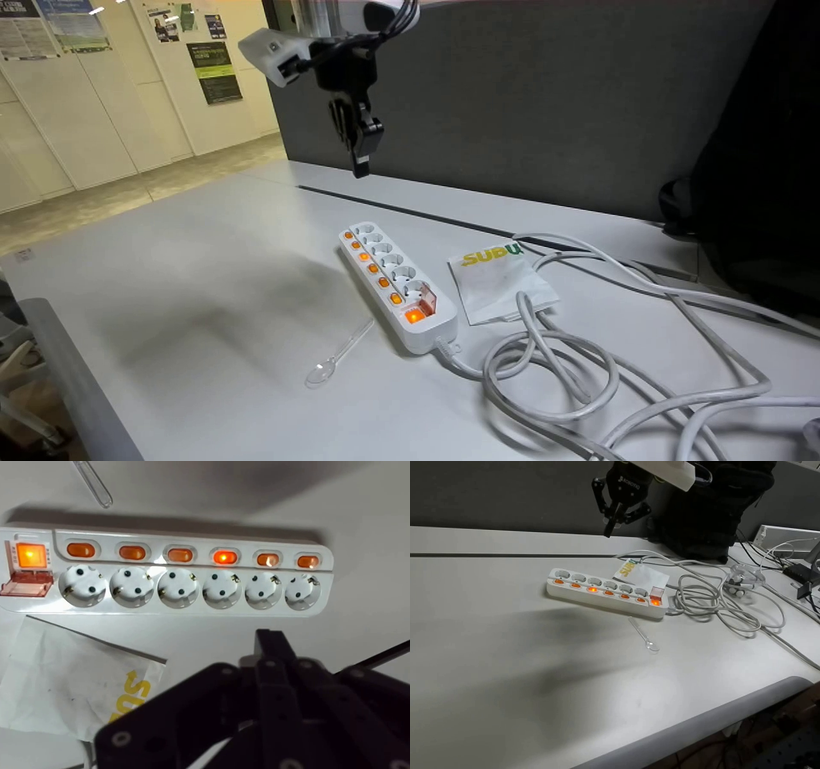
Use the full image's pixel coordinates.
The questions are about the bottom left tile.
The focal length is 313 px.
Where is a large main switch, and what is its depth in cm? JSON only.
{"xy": [31, 555], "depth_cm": 25.9}
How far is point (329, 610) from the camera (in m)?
0.377
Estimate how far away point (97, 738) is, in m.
0.084
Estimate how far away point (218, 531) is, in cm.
31.5
